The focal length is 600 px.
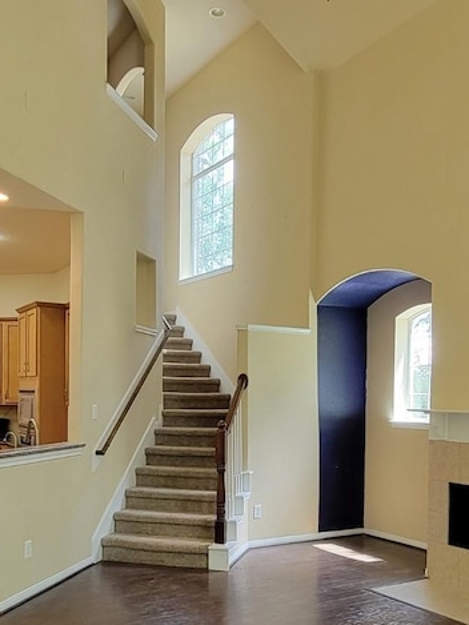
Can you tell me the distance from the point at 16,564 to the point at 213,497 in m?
2.01

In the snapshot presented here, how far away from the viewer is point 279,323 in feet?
23.1

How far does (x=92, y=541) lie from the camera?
5307 millimetres

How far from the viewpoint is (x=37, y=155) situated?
4.67m

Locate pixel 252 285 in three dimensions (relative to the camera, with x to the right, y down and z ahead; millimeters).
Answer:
(226, -304, 7664)

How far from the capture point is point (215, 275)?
28.1 ft

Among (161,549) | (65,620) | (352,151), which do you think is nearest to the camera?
(65,620)

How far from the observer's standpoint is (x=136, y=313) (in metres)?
6.89

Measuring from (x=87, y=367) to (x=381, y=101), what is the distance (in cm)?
373

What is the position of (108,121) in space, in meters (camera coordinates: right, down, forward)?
(-1.18, -1.74, 5.96)

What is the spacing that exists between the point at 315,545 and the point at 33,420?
11.1 feet

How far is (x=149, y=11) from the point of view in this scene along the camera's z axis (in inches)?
278

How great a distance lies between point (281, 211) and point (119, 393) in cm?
290

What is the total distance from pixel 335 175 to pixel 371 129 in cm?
59

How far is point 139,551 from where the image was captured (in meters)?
5.31

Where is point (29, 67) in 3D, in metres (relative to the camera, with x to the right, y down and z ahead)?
(-1.46, -1.72, 4.63)

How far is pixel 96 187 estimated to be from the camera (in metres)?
5.61

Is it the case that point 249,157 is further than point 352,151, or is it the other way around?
point 249,157

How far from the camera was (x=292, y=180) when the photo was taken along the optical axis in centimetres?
710

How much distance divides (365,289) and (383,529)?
2.71m

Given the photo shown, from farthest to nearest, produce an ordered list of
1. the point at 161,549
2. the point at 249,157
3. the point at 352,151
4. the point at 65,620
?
1. the point at 249,157
2. the point at 352,151
3. the point at 161,549
4. the point at 65,620

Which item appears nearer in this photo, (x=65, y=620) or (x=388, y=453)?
(x=65, y=620)

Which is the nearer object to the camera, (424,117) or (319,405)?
(424,117)
